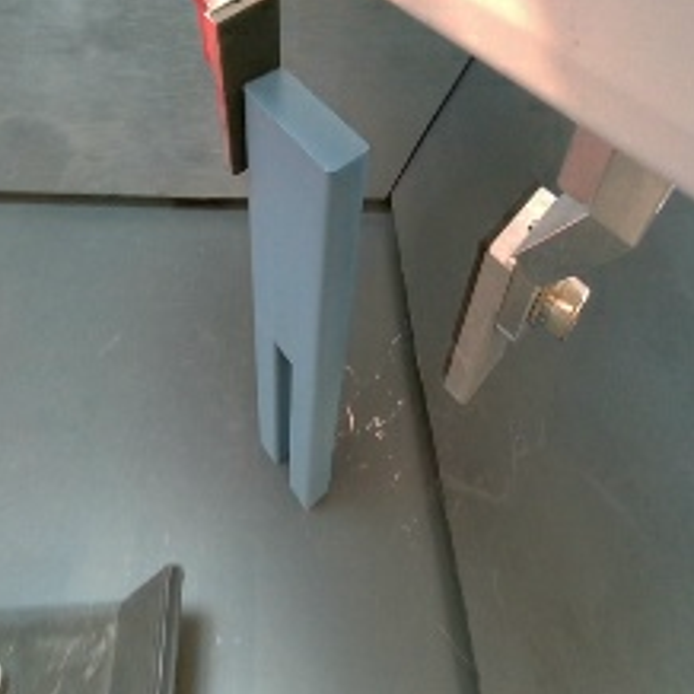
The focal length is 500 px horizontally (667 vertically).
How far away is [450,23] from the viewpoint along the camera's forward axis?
3.11 inches

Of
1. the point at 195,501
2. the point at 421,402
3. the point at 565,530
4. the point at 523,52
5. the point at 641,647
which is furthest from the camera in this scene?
the point at 421,402

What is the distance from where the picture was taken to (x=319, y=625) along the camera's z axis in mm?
218

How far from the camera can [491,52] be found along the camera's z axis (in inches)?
2.98

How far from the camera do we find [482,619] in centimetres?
21.2

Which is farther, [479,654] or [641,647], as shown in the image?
[479,654]

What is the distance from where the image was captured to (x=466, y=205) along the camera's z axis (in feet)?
0.981

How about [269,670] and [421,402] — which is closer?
[269,670]

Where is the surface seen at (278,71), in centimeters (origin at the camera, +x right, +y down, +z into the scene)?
(-2.1, -6.3, 15.0)

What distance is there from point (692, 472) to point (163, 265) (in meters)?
0.281

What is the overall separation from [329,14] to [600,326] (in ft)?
0.738

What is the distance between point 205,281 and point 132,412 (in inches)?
3.16

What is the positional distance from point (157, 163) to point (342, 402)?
0.178m

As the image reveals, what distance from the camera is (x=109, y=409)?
25.7 centimetres

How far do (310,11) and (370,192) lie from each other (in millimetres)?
98

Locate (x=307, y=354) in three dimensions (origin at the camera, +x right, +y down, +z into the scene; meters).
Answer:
(-0.014, 0.002, 0.178)

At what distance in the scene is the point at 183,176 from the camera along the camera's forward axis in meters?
0.331

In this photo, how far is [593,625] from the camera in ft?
0.613

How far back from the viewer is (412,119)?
0.345m

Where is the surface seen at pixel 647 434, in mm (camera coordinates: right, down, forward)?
(115, 25, 197)

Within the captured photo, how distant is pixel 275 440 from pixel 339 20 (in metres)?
0.217

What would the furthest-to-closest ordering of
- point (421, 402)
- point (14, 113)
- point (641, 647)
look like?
point (14, 113) → point (421, 402) → point (641, 647)

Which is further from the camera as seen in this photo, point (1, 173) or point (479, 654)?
point (1, 173)
